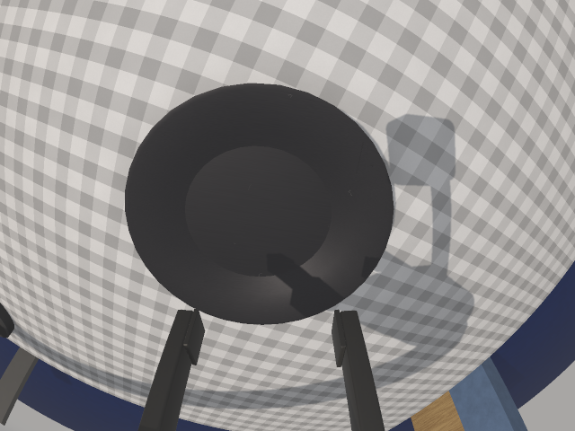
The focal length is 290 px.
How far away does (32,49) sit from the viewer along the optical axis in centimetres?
12.5

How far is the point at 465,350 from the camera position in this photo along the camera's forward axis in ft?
0.972

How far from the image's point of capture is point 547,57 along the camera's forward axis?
0.447 ft

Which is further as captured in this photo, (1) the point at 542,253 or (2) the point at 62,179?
(1) the point at 542,253

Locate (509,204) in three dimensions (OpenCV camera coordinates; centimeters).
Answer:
(19.2, -1.0, 19.7)

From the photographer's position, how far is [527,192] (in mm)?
192

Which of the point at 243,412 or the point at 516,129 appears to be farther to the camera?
the point at 243,412

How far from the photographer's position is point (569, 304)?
52.30 inches

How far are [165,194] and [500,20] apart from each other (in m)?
0.263

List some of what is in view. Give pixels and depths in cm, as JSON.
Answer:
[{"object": "plate", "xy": [259, 204], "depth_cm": 18.6}]

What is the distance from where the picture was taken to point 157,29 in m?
0.134

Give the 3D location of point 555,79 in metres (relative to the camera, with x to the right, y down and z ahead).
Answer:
(0.221, -0.112, 0.144)

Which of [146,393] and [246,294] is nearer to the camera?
[246,294]

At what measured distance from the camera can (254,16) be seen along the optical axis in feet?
0.443

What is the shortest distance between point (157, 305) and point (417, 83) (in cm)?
27.0

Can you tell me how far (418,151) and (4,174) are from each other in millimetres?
341

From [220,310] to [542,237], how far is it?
32.2 cm

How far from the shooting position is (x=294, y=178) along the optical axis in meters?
0.178
